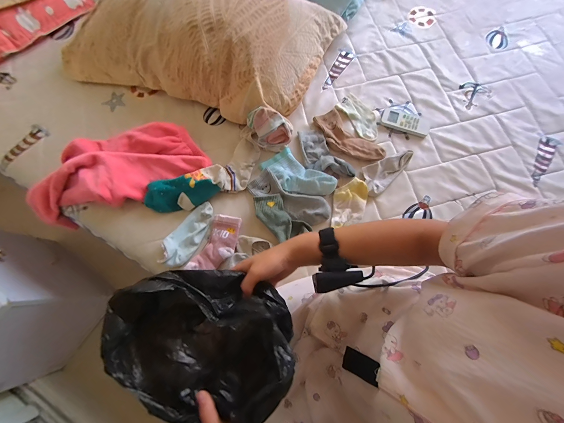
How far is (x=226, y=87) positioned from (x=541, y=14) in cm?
108.7

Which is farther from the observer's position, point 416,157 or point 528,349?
point 416,157

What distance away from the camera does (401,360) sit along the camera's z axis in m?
0.28

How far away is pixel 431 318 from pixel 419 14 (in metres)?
1.00

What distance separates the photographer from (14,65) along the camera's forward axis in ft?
2.44

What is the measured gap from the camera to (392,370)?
267 mm

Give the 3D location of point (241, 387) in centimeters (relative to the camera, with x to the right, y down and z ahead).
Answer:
(-5.5, 24.0, 33.4)

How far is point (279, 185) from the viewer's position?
60.9 centimetres

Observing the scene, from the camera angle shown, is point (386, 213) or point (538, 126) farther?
point (538, 126)

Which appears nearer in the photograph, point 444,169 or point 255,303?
point 255,303

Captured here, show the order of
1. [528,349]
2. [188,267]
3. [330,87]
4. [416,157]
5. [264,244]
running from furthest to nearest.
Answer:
[330,87], [416,157], [264,244], [188,267], [528,349]

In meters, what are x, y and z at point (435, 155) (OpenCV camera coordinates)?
(0.412, -0.150, 0.660)

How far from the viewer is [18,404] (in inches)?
29.19

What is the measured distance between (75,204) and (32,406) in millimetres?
672

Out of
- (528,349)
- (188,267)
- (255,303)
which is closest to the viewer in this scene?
(528,349)

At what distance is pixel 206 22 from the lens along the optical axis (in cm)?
59.6

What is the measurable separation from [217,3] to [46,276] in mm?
917

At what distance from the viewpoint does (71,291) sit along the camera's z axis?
75.5 centimetres

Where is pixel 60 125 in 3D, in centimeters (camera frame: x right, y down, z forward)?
(-62.9, -24.5, 69.5)

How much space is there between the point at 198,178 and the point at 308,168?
279mm

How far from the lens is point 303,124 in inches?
27.05

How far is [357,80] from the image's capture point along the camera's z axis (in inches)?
29.15

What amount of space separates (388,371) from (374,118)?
24.49 inches
